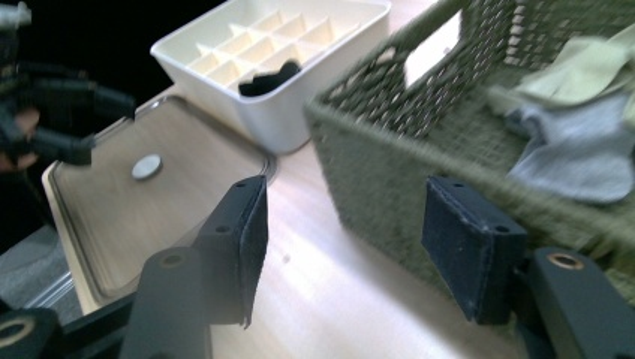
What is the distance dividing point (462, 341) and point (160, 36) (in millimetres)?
1419

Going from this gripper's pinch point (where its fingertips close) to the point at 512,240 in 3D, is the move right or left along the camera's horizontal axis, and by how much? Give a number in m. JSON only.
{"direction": "right", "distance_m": 0.032}

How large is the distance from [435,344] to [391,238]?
0.07 m

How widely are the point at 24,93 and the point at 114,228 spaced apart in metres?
0.14

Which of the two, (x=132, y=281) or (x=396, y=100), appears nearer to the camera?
(x=396, y=100)

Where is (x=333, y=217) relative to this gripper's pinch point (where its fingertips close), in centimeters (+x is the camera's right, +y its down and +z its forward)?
(0.5, 2.3, 15.9)

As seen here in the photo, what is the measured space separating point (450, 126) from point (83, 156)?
31.3 centimetres

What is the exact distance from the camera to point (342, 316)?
21.6 centimetres

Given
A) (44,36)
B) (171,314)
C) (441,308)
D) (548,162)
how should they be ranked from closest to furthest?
(171,314) < (441,308) < (548,162) < (44,36)

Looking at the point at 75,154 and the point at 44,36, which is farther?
the point at 44,36

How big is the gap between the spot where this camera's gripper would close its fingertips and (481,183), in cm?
5.2

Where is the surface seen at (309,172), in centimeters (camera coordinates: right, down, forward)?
(-0.7, -0.7, 31.4)

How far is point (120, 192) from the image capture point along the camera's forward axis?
0.37 meters

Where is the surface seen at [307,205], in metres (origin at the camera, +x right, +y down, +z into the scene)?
(-0.007, 0.023, 0.287)

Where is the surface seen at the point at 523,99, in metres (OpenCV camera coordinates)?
(0.169, -0.066, 0.263)

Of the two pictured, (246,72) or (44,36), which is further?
(44,36)

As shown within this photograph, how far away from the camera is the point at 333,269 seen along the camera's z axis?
9.43 inches

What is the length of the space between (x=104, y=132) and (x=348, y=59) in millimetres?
388

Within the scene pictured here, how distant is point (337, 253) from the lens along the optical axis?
9.77 inches

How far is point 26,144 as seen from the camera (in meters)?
0.24

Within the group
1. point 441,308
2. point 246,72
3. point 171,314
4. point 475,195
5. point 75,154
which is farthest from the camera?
point 246,72

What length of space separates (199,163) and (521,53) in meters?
0.36

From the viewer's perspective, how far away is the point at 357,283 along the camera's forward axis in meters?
0.23

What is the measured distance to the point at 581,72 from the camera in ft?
0.81

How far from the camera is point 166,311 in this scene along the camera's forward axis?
0.06m

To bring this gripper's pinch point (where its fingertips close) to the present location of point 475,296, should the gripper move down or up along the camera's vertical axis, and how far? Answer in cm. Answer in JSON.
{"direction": "down", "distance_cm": 1.9}

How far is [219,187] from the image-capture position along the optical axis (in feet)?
1.09
